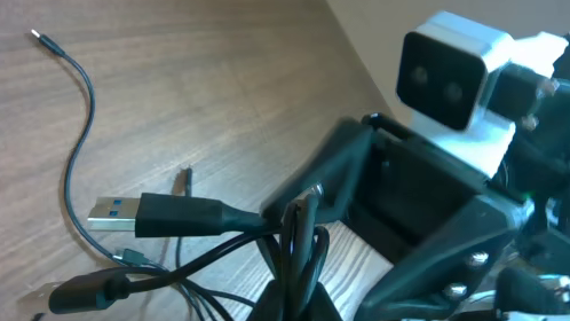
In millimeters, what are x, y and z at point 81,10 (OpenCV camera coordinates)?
(-200, -147, 373)

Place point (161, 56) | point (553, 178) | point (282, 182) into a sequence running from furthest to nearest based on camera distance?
point (282, 182), point (161, 56), point (553, 178)

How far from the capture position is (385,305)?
5.56 inches

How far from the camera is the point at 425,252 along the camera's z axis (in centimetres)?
14.5

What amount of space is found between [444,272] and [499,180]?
0.059m

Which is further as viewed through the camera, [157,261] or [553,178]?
[157,261]

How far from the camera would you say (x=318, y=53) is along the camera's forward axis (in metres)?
0.725

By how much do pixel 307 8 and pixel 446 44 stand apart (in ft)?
2.199

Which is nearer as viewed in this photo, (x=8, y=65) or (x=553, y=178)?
(x=553, y=178)

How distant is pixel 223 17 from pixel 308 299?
526 mm

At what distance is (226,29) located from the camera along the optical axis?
0.536 m

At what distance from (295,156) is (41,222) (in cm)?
33.0

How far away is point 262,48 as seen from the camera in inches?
23.08

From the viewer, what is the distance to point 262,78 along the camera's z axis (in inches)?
21.78

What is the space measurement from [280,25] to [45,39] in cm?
40.5

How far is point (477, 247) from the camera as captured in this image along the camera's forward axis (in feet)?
0.485

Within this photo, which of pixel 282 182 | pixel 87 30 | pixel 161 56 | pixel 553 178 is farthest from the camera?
pixel 282 182

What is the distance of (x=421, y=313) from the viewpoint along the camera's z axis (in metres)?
0.162

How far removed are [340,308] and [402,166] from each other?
1.130 feet

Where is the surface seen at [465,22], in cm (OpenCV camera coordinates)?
(7.8, -6.0, 15.9)

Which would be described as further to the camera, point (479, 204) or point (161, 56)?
point (161, 56)

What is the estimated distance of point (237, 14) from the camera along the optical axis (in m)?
0.570

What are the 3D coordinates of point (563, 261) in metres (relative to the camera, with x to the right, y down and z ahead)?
(0.161, 0.058, 0.205)
